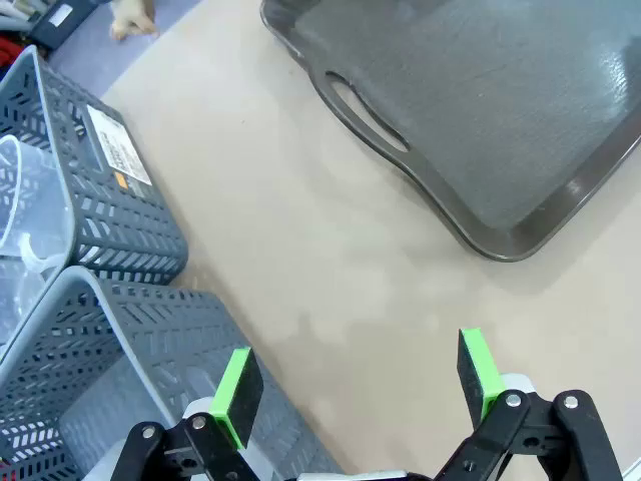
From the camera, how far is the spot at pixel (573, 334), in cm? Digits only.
20.8

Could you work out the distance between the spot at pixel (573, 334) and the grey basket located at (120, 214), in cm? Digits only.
31.6

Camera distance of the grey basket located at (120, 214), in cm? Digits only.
20.7

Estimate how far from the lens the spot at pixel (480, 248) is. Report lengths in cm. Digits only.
20.2

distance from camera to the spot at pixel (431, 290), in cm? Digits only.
23.5

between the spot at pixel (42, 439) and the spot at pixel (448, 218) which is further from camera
spot at pixel (42, 439)

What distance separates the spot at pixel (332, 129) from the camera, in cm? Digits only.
26.2

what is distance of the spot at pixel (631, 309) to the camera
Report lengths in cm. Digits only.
19.6

